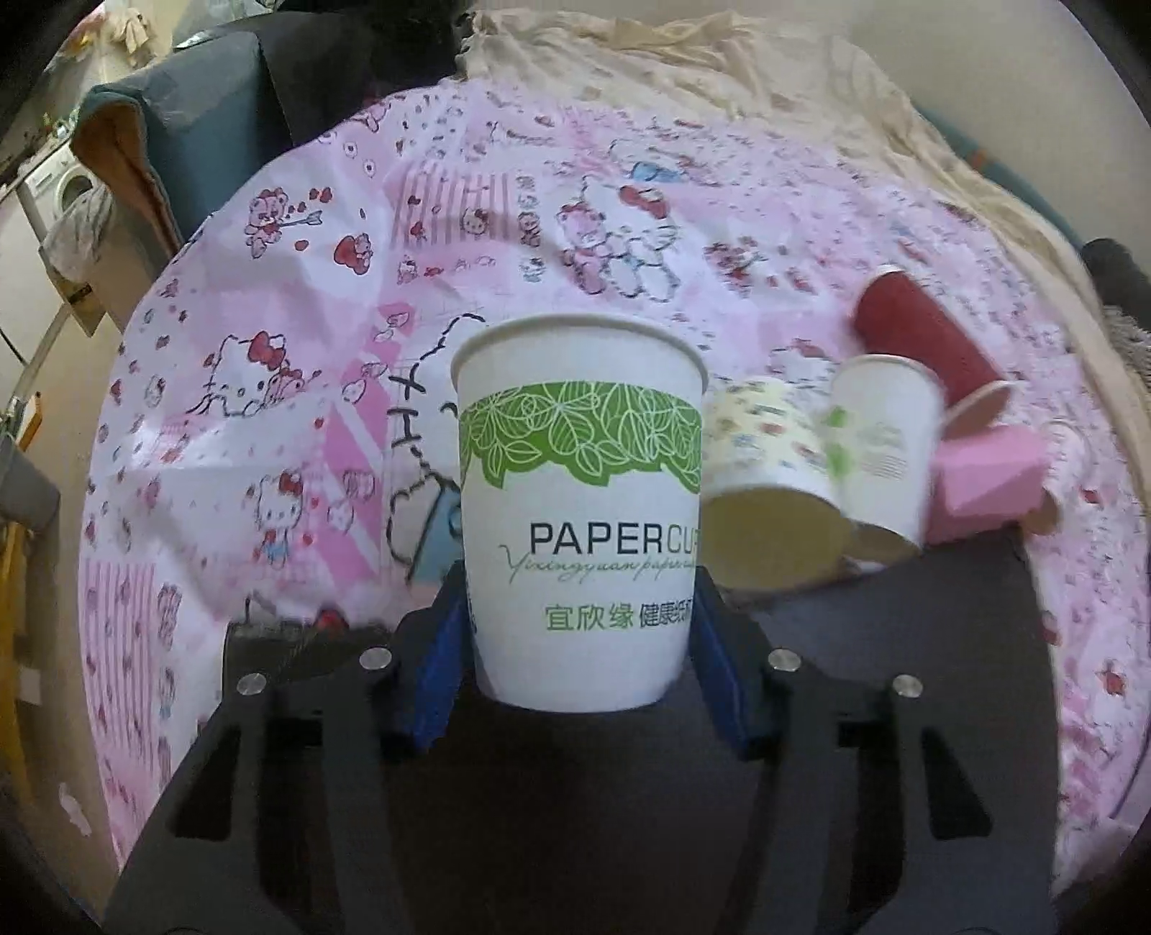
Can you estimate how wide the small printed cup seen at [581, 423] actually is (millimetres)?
55

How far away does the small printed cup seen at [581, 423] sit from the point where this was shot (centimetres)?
9.0

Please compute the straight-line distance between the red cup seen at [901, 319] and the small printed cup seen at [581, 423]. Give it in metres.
0.277

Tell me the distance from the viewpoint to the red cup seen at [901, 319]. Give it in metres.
0.232

